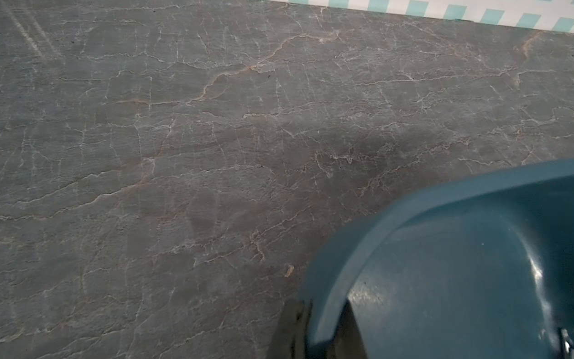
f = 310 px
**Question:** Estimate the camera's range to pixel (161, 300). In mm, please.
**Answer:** approximately 218 mm

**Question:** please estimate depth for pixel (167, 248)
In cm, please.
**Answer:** approximately 23.5 cm

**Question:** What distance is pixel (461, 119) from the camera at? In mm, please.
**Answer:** approximately 305 mm

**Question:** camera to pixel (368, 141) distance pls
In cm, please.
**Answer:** approximately 28.6 cm

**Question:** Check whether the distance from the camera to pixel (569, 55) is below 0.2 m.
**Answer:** no

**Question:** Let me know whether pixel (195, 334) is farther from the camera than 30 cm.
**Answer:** no

